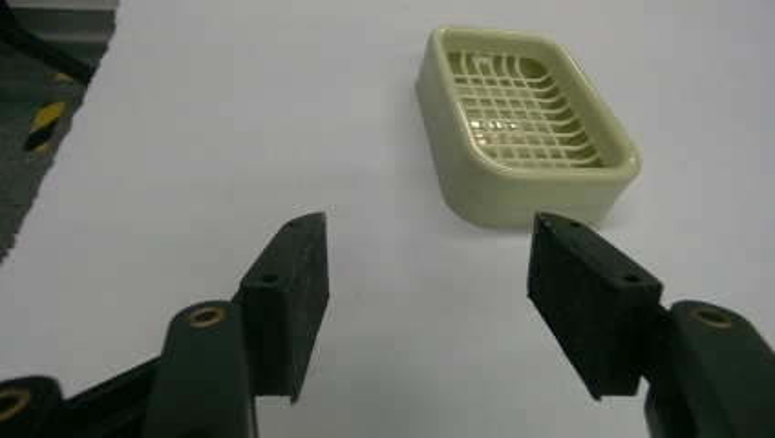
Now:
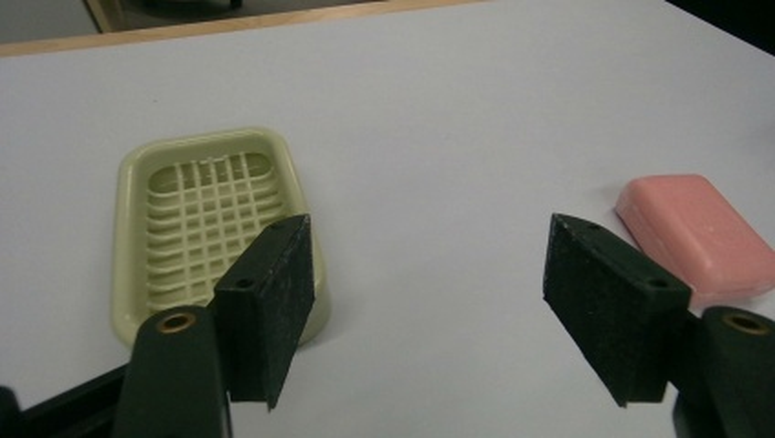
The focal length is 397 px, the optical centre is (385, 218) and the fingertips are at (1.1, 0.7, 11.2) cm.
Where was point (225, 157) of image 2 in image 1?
[503, 56]
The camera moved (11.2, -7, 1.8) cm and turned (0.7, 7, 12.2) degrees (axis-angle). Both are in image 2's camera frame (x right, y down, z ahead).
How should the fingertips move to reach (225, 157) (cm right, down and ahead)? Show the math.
Same point in image 1: (503, 56)
Lens distortion: small
Corrected for the turn = (503, 56) rotated by (-0.7, -7, -12.2) degrees = (417, 50)
Disparity in x = 417 - 225 = 192 px
Pixels from centre = 417 - 385 = 32 px
Depth = (focal length * move right - pixels from centre * move ahead) / disparity = (397 * 11.2 - 32 * 1.8) / 192 = (4446.4 - 57.6) / 192 = 4388.8 / 192 = 22.9 cm
Right of the camera = (x - centre x) * depth / focal length = (225 - 385) * 22.9 / 397 = -9.2 cm
Down from the camera = (y - centre y) * depth / focal length = (157 - 218) * 22.9 / 397 = -3.5 cm
From the fingertips = (right, down, depth) - fingertips = (-9.2, -3.5, 22.9) - (1.1, 0.7, 11.2) = (-10.3, -4.2, 11.7) cm
Between the fingers? no
